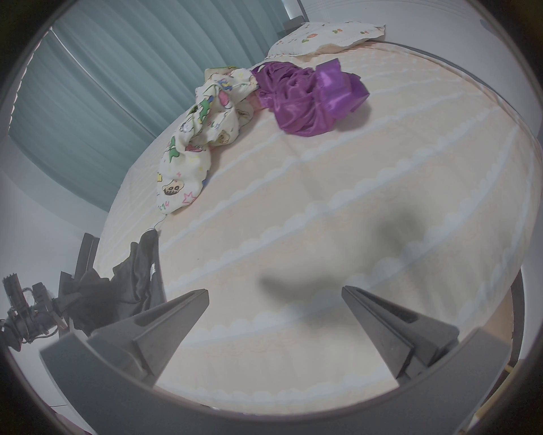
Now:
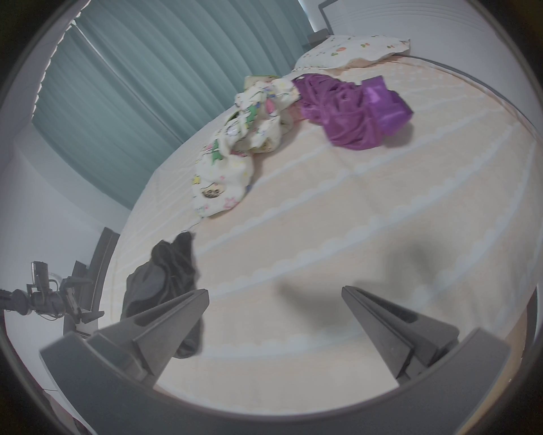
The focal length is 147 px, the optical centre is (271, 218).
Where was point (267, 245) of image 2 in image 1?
[217, 237]
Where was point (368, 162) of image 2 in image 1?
[317, 148]
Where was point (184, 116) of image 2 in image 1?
[157, 110]
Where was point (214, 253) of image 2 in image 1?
[175, 248]
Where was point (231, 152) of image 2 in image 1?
[186, 148]
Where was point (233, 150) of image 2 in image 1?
[189, 146]
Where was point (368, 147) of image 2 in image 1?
[319, 132]
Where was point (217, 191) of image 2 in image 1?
[177, 187]
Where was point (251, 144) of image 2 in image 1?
[207, 138]
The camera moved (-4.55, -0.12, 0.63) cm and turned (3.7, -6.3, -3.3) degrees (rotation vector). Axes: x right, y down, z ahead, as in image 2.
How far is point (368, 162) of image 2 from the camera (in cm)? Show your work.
Same point in image 1: (317, 148)
Lens distortion: too large to triangulate
Depth by eye ≈ 16.8 cm
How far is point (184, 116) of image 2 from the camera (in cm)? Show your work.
Same point in image 1: (157, 110)
Lens distortion: too large to triangulate
Depth by eye ≈ 115.6 cm
